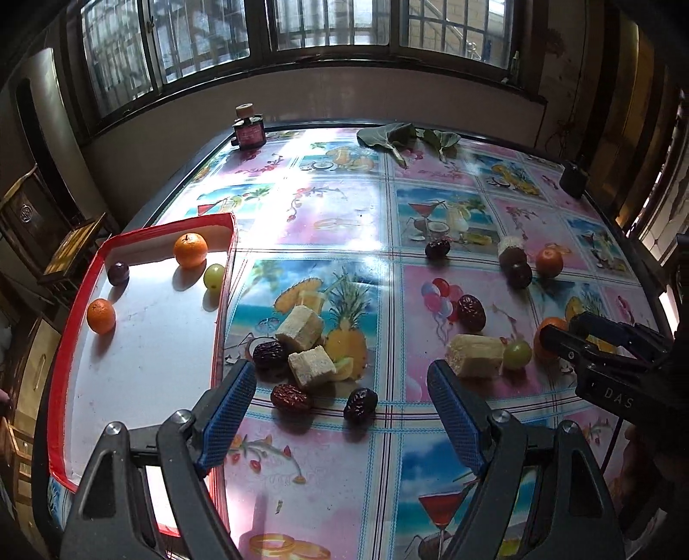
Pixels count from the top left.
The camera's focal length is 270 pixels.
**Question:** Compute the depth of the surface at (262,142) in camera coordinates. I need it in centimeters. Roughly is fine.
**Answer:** 44

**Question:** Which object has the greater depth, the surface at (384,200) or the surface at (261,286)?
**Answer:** surface at (384,200)

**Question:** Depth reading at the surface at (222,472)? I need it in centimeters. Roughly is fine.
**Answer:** 14

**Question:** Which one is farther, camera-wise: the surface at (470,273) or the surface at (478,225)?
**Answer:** surface at (478,225)

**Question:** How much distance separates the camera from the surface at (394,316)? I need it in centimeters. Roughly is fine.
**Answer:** 21

